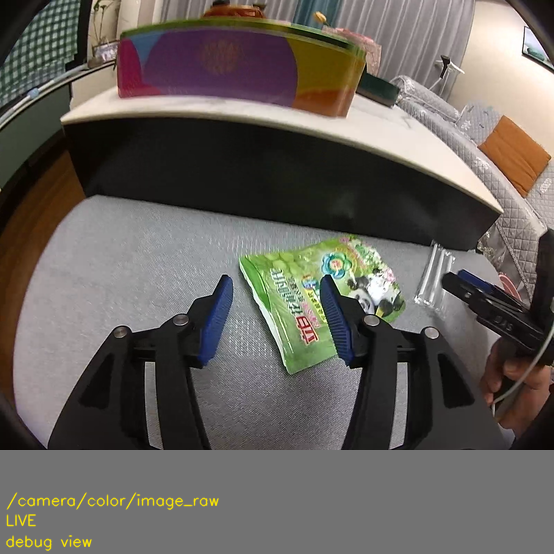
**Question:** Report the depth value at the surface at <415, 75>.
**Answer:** About 137.0 cm

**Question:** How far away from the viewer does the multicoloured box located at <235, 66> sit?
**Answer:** About 13.3 cm

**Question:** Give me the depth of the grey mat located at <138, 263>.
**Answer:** About 14.8 cm

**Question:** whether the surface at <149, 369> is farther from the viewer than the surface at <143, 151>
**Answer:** No

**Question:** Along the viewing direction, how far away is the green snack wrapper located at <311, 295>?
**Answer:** About 16.3 cm

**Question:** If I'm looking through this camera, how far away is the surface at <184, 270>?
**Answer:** About 15.5 cm

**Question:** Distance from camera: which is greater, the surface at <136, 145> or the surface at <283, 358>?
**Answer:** The surface at <136, 145>

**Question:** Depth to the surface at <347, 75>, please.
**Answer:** About 13.9 cm

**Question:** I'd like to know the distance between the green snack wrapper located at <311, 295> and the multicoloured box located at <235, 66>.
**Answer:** About 19.5 cm

